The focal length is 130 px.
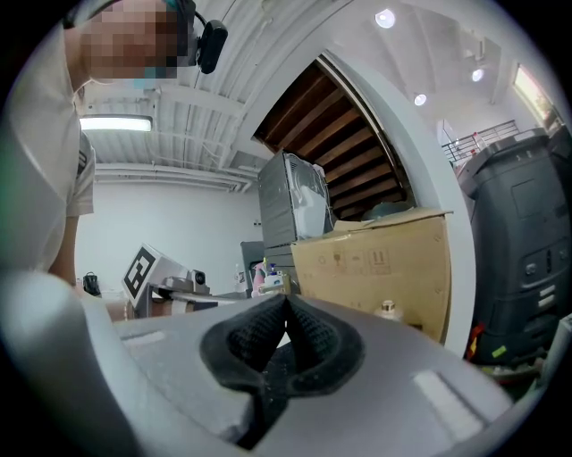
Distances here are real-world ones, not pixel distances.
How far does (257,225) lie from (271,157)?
1.458 metres

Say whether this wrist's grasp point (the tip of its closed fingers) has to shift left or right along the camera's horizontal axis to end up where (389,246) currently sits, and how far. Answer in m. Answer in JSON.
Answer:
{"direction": "right", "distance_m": 0.252}

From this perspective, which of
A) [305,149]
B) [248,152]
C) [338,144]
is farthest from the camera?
[248,152]

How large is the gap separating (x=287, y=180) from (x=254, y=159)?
1707mm

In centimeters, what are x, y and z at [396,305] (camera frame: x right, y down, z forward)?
(28.4, 20.5, 26.4)

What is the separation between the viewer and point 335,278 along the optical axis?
1.342ft

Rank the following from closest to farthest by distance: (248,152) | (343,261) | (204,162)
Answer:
1. (343,261)
2. (248,152)
3. (204,162)

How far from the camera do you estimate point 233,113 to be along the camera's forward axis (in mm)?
1341

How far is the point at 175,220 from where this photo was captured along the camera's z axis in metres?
2.055

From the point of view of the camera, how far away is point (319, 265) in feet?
1.512

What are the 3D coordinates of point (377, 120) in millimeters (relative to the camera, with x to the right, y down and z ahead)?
(1307, -1532, 1426)

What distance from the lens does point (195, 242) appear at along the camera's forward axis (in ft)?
7.128

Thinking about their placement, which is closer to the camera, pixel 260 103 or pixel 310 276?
pixel 310 276

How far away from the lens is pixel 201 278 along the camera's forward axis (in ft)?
0.553

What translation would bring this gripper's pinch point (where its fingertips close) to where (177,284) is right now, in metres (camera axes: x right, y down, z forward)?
(-0.116, 0.012, 0.014)

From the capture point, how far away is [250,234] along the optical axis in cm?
281.8

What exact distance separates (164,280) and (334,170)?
2.214 m

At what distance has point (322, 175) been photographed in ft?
4.540

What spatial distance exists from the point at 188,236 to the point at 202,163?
1.403m

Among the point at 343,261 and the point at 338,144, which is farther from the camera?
the point at 338,144

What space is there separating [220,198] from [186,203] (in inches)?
27.08

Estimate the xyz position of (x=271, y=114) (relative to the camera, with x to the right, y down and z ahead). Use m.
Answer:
(-0.215, -1.553, 1.542)

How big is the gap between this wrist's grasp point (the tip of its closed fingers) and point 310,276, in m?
0.431

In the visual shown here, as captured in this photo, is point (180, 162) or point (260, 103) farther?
point (180, 162)

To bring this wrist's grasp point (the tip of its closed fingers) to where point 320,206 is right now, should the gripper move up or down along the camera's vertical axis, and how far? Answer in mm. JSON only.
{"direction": "up", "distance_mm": 232}

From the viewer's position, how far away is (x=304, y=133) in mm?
1558

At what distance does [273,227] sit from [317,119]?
1391mm
